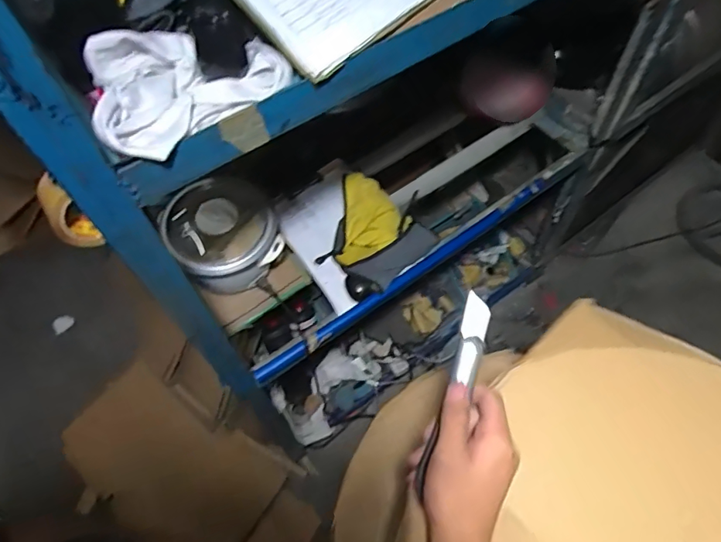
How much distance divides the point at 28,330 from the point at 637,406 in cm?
206.5

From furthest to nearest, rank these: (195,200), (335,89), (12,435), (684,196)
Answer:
(684,196) → (12,435) → (195,200) → (335,89)

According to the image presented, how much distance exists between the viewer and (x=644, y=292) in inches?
70.10

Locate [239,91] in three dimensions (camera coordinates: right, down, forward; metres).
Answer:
(-0.122, -0.181, 0.493)

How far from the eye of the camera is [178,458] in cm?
163.1

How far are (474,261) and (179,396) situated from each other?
1128 millimetres

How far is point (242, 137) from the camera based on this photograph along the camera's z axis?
488 mm

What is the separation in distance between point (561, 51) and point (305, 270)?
97.6 cm

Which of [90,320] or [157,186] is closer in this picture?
[157,186]

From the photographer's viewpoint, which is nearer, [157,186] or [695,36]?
[157,186]

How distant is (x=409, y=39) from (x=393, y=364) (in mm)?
1089

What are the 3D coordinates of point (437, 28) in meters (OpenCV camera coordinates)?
(0.086, -0.271, 0.547)

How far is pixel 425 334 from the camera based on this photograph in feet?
5.126

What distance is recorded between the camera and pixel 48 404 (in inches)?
71.66

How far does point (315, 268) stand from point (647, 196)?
174.5 centimetres

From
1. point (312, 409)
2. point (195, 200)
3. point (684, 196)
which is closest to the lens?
point (195, 200)

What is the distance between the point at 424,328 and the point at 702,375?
1185 mm

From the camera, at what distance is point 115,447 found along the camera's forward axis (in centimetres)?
170.8

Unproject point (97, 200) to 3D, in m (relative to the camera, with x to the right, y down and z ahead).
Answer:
(-0.240, -0.065, 0.446)

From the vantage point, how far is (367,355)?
1542 mm

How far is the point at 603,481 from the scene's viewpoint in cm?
47.0

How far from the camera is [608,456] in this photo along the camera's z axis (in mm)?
476

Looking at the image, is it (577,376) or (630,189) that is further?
(630,189)
